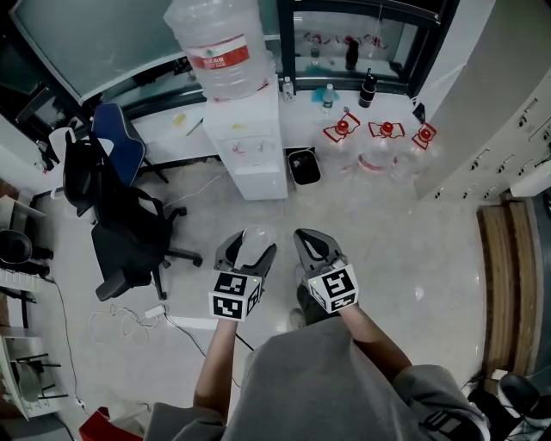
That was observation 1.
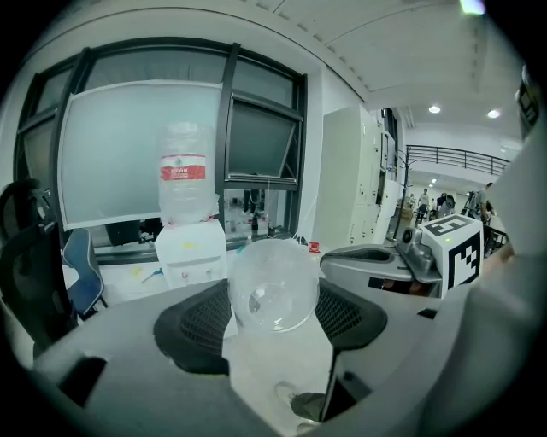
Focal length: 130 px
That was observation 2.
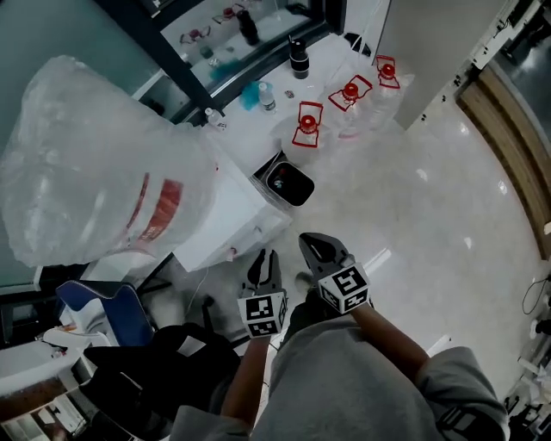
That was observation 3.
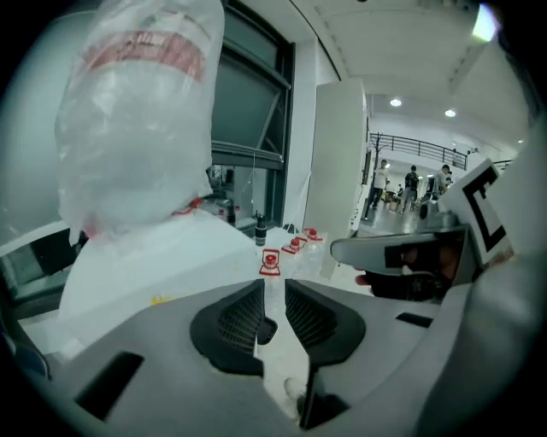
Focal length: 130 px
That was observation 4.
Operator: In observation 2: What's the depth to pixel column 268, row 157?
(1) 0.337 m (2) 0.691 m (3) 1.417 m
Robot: (3)
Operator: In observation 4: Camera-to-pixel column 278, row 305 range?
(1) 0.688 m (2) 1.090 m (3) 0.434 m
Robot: (1)
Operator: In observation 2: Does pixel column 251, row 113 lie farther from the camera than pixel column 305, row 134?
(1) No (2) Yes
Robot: (1)
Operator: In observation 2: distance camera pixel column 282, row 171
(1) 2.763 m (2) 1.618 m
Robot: (2)
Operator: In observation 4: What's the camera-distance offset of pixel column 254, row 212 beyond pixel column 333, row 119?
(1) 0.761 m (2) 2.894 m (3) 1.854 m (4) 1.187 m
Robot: (1)
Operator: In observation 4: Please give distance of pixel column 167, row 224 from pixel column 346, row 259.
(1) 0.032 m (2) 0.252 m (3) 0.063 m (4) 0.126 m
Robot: (2)
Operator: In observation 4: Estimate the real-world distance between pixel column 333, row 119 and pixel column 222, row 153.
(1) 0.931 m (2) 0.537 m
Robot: (1)
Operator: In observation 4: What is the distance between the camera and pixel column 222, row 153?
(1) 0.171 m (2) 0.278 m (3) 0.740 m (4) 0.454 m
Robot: (3)
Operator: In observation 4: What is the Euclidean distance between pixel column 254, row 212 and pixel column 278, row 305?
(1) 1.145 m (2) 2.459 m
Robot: (1)
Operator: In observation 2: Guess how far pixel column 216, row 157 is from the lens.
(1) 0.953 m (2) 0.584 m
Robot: (1)
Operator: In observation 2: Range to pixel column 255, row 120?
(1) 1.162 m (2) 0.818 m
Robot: (1)
